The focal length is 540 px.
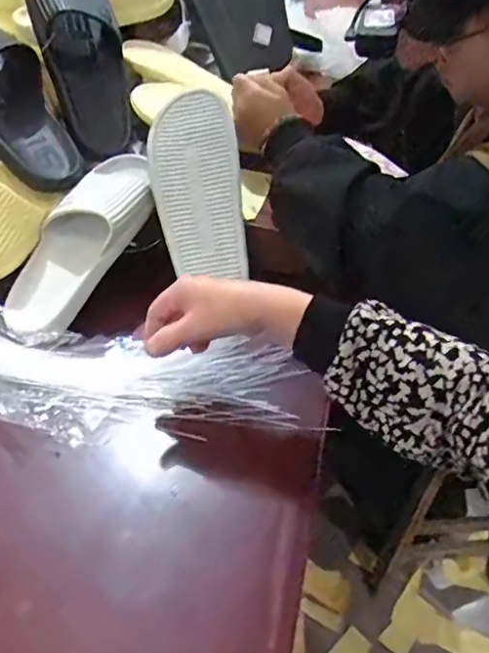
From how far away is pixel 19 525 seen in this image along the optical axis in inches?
19.99

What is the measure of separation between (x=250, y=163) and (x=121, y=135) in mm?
185

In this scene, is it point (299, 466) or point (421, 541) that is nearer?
point (299, 466)

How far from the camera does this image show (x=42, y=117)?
68.1cm

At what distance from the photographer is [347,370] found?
1.467 ft

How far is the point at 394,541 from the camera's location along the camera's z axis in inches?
48.70

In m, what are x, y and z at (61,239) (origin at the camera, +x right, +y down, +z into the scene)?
(-0.220, -0.104, 0.646)

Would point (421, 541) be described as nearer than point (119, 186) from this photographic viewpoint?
No

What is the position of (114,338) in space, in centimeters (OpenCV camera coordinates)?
(-14.5, 1.3, 60.8)

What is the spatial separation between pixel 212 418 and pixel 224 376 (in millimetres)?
52

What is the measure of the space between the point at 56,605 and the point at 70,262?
35.5 cm

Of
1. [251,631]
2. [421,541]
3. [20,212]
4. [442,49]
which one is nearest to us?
[251,631]

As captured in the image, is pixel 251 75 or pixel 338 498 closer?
pixel 251 75

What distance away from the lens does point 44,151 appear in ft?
2.17

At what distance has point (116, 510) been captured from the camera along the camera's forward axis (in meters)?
0.51

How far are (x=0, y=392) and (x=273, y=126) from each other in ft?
1.55

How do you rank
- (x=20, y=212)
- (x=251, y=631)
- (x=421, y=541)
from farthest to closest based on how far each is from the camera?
(x=421, y=541) → (x=20, y=212) → (x=251, y=631)

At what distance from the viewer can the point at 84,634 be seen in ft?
1.64

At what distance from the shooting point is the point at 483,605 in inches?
47.11

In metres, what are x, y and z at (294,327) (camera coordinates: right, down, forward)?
(0.043, 0.001, 0.469)

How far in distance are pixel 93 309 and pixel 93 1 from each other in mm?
412

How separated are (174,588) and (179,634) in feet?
0.13

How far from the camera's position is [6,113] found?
2.175 ft
